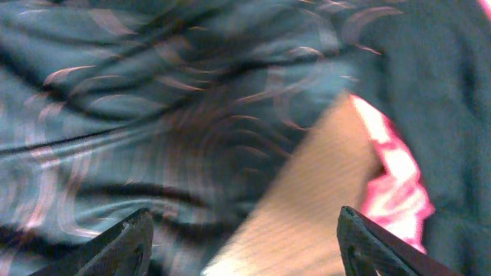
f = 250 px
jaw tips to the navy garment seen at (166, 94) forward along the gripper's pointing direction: 13 cm
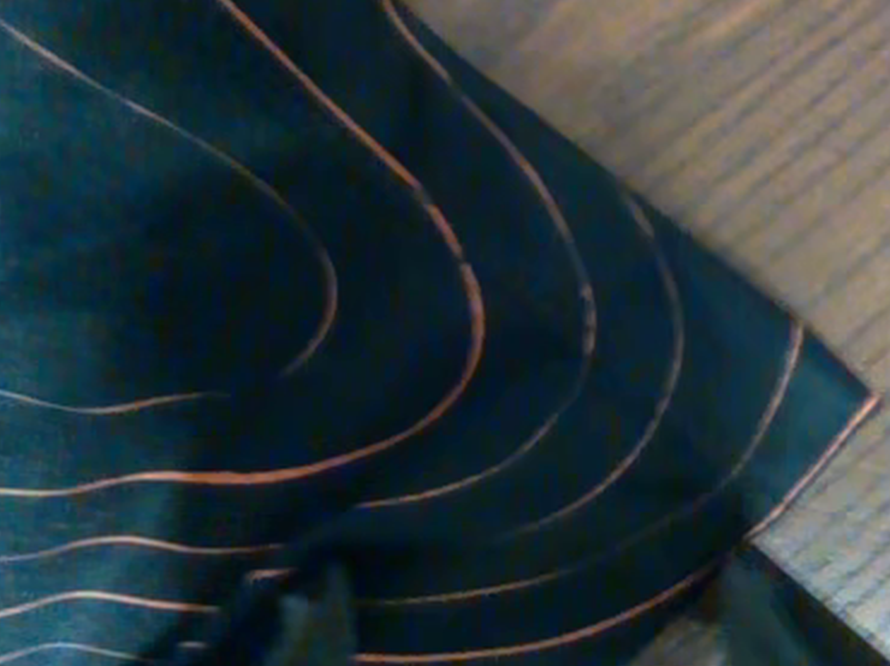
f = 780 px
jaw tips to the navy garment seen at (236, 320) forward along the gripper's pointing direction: 1 cm
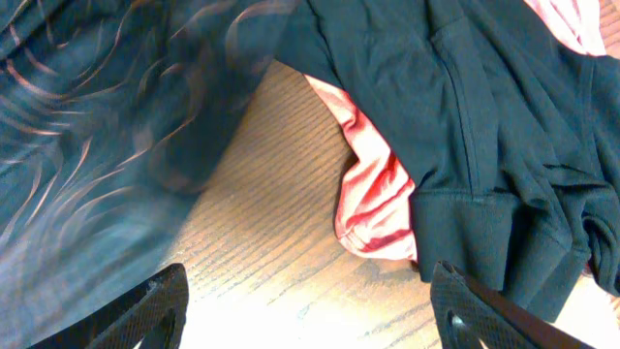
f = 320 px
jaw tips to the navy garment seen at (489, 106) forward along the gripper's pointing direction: 15 cm
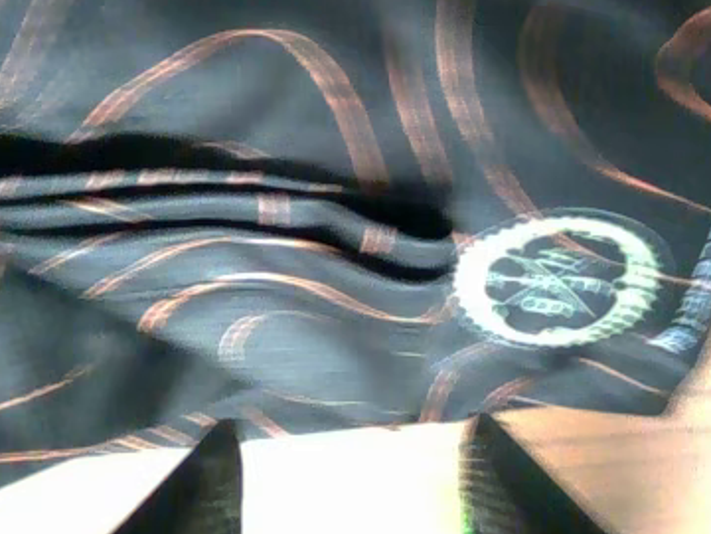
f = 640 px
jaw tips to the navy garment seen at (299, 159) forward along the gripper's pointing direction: 6 cm
